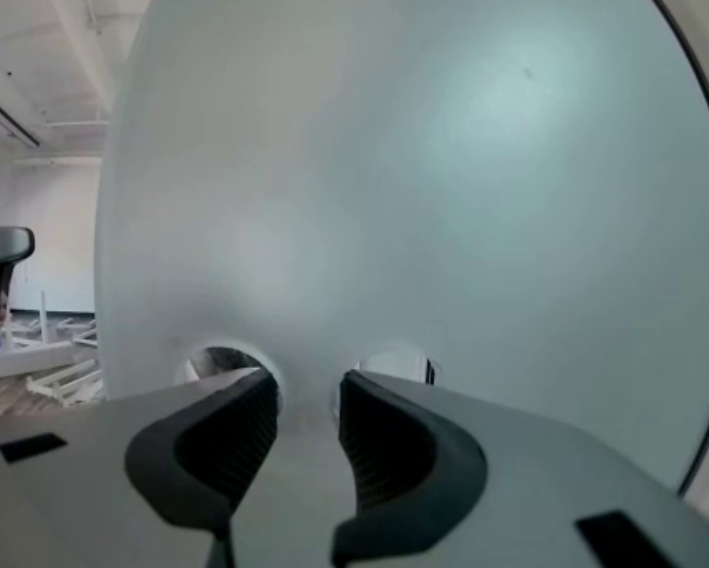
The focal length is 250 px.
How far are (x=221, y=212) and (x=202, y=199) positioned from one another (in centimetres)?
1.2

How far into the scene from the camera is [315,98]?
11.1 centimetres

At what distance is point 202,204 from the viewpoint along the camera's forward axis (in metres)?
0.108

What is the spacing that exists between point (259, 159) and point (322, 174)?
0.111 feet

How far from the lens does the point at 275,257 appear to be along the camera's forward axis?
0.121 meters

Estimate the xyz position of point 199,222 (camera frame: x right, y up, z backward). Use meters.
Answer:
(-0.078, 0.030, -0.109)

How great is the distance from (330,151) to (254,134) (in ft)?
0.137

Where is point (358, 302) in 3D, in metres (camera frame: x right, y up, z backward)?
(0.002, -0.010, -0.134)

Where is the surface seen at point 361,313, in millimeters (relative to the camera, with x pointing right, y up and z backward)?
(4, -16, -135)

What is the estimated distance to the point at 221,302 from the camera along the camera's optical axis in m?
0.118

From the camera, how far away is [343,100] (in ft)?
0.374

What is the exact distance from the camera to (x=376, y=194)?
0.416 feet

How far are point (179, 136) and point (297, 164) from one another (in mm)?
69

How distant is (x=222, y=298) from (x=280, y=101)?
0.362 feet

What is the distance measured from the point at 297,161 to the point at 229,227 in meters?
0.049

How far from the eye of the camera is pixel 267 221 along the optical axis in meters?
0.117

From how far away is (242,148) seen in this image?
0.354 ft

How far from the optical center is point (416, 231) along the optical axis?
0.443 ft
